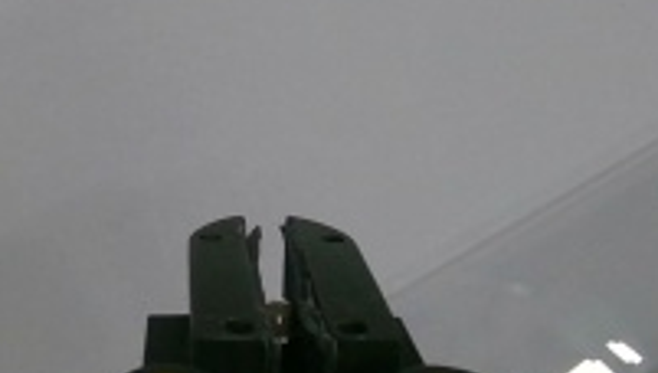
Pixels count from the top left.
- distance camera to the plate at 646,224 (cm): 20
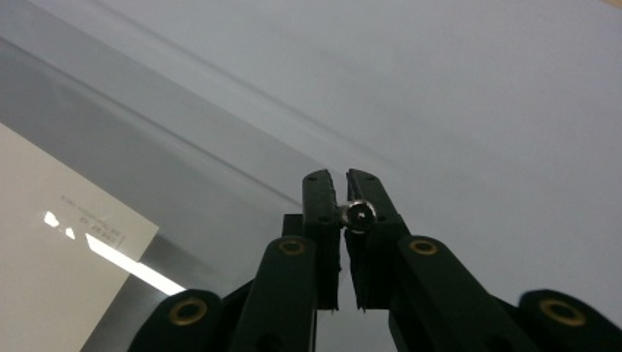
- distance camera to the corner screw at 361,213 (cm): 8
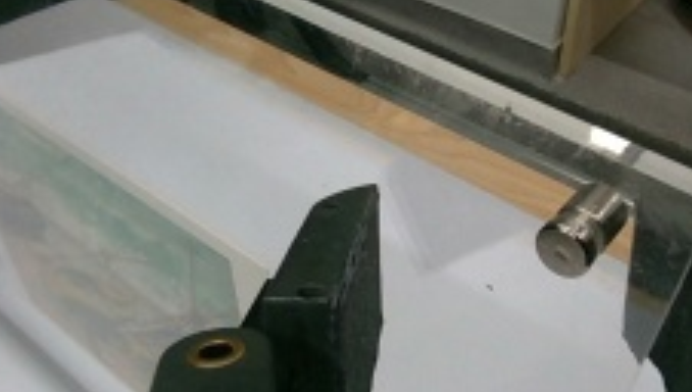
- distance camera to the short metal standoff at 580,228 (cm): 7
